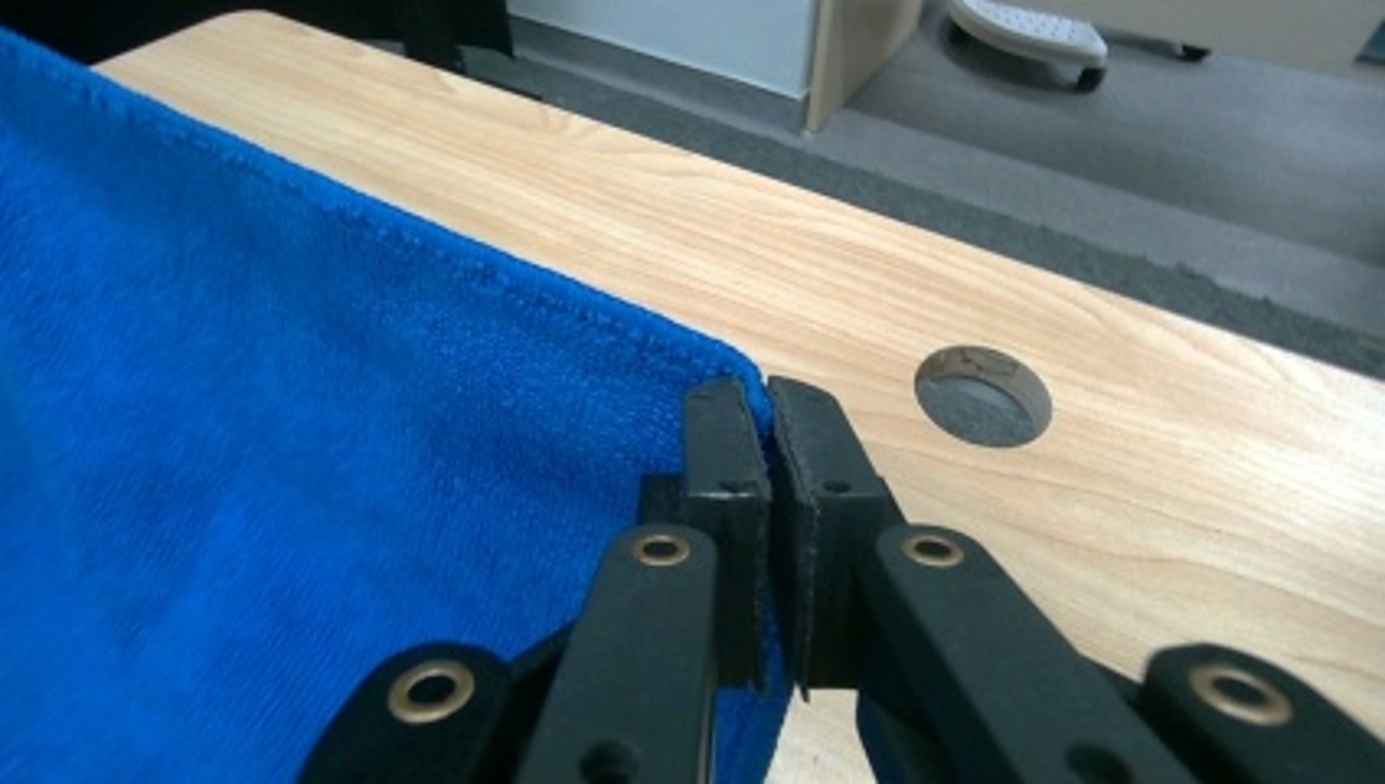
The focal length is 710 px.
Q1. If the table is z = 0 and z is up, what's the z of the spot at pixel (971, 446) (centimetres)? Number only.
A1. 0.0

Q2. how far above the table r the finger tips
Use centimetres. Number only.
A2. 11.3

